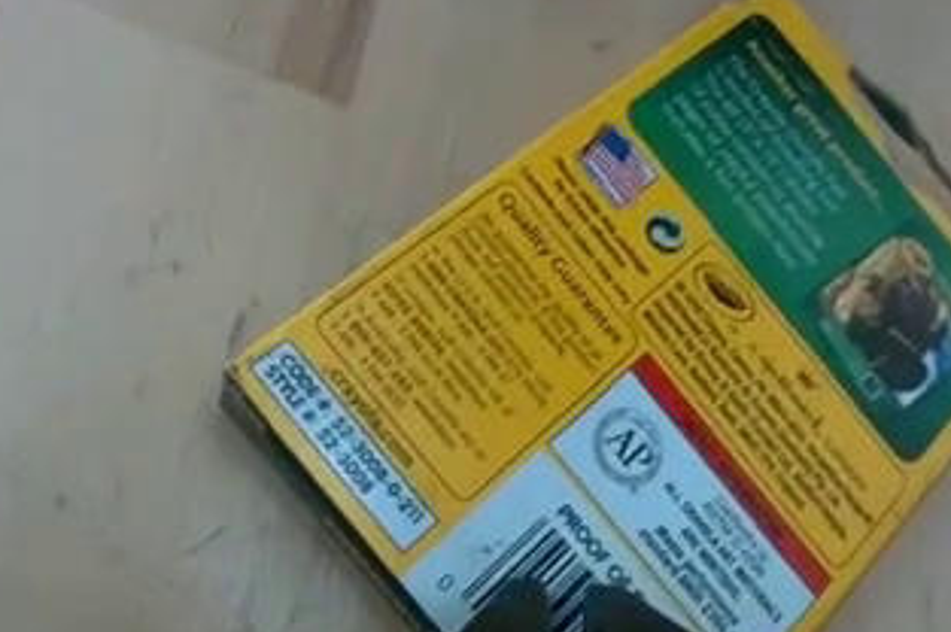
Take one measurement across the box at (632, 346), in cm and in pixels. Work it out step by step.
Physical span: about 7.0 cm
Opposite edges: (498, 171), (833, 607)
Span in pixels = sqrt((833 - 498)^2 + (607 - 171)^2) = 550 px
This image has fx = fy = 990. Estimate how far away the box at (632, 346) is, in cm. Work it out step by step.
Depth = focal length * physical span / span in pixels = 990 * 7.0 / 550 = 12.6 cm
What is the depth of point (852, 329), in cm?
13.8
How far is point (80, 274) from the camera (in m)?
0.109
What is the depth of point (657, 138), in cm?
13.3
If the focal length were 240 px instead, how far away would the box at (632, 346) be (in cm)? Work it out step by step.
Depth = focal length * physical span / span in pixels = 240 * 7.0 / 550 = 3.1 cm
